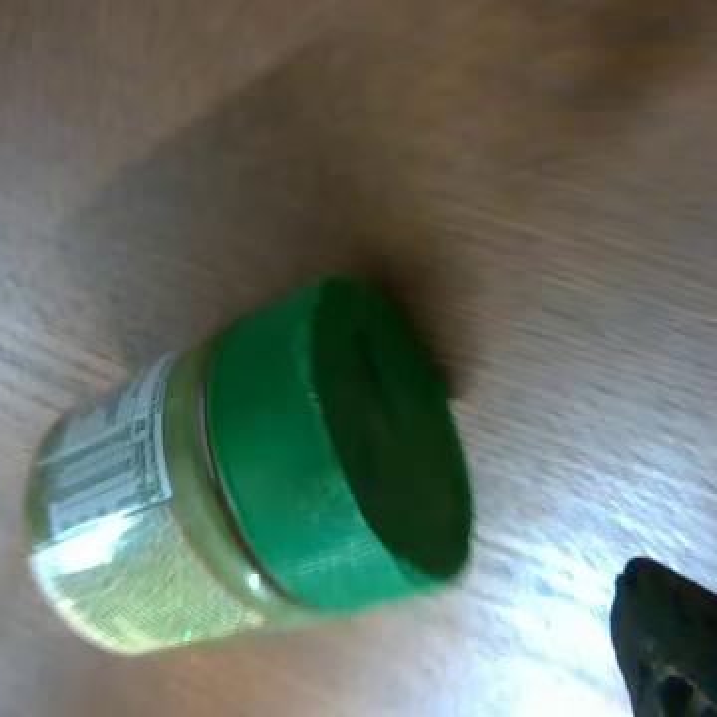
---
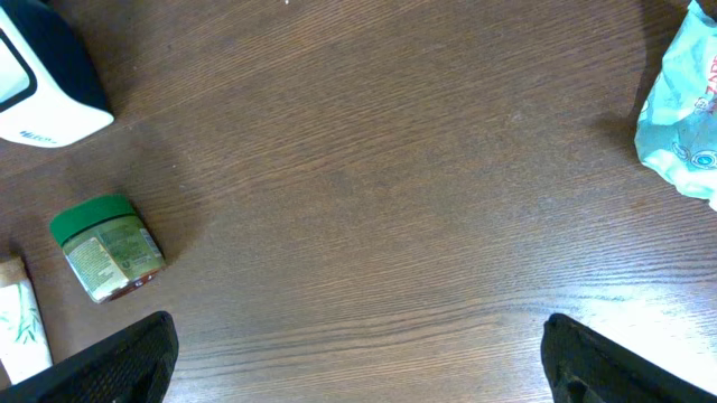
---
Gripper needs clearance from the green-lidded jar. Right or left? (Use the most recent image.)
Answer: Right
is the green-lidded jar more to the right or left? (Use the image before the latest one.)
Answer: Left
